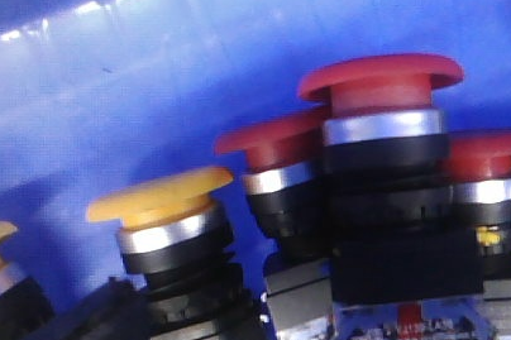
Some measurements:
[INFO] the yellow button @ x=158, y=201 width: 11 millimeters
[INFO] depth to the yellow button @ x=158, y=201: 148 millimeters
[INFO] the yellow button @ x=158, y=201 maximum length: 34 millimeters
